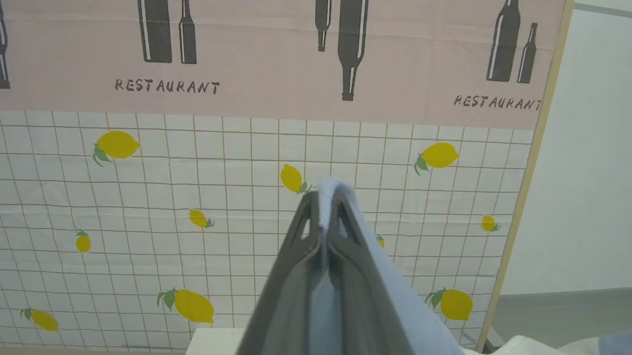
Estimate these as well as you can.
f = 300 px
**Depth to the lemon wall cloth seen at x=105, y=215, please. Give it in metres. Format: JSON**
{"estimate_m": 0.557}

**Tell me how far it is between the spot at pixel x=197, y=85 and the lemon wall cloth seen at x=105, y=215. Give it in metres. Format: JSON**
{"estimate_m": 0.313}

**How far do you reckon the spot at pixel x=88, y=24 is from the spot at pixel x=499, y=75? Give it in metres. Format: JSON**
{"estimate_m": 0.699}

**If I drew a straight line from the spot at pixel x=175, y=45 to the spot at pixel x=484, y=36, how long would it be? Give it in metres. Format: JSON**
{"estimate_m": 0.523}

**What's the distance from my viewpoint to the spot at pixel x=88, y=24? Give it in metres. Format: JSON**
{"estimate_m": 0.457}

